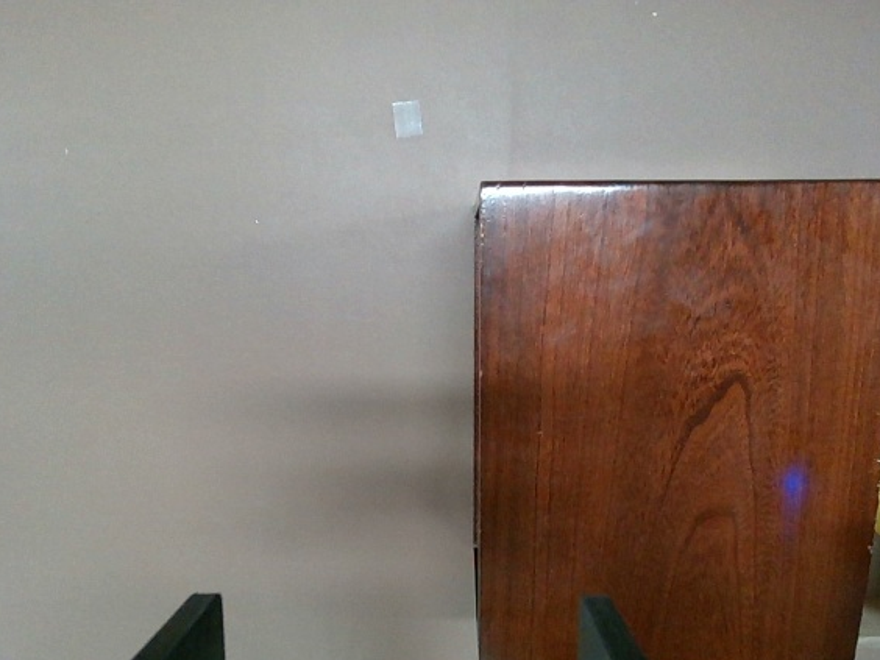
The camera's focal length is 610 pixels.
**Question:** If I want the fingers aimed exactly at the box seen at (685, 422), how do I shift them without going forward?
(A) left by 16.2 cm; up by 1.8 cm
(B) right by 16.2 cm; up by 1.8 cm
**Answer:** B

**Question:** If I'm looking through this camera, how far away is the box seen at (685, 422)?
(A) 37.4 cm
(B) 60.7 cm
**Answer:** A

